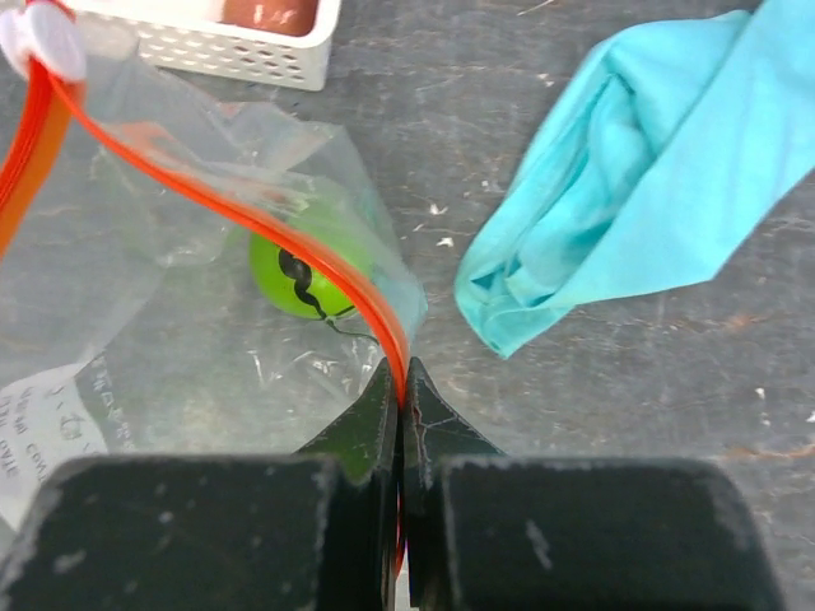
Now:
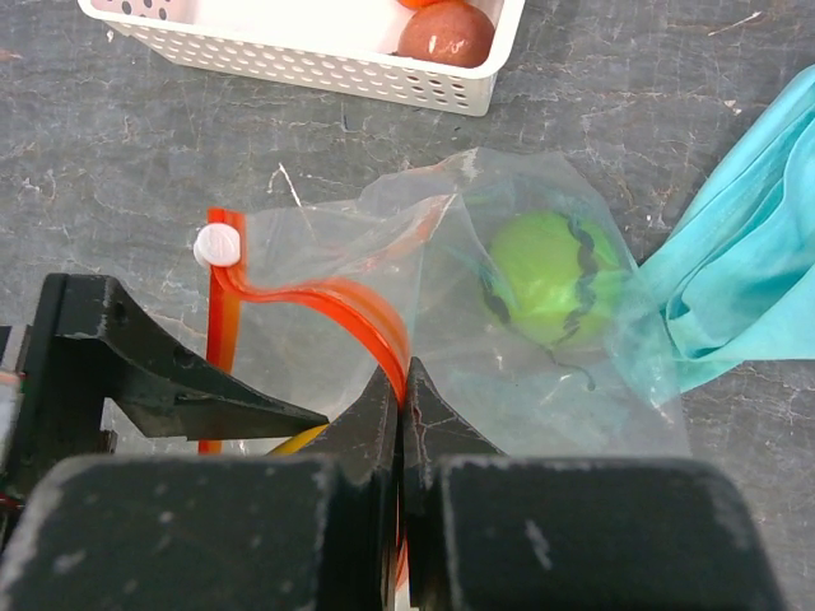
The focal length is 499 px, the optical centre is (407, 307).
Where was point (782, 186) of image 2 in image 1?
[588, 148]
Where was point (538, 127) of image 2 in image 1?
[375, 101]
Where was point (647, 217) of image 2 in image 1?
[483, 182]
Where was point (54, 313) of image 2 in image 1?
moved
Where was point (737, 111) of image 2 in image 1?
[550, 83]
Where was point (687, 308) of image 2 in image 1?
[519, 264]
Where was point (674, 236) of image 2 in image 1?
[508, 198]
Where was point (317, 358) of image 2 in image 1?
[171, 354]
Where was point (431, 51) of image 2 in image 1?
[256, 20]
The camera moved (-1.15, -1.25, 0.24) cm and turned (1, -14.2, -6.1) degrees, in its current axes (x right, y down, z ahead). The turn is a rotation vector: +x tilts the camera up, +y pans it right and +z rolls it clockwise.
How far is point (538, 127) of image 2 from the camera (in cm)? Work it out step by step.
Match in image 1: (375, 101)
Lens distortion: small
Without the rotation = (375, 101) rotated by (-1, 14.2, 6.1) degrees = (521, 111)
Disparity in x = 521 - 538 = -17 px
Pixels from centre = 521 - 407 = 114 px
Depth = (focal length × move right - pixels from centre × move ahead) / disparity = (499 × (-1.15) - 114 × 0.24) / (-17) = (-573.85 - 27.36) / (-17) = -601.21 / (-17) = 35.4 cm
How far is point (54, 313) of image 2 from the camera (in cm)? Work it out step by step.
Match in image 1: it moved, so can't triangulate
Depth by eye ≈ 13.3 cm
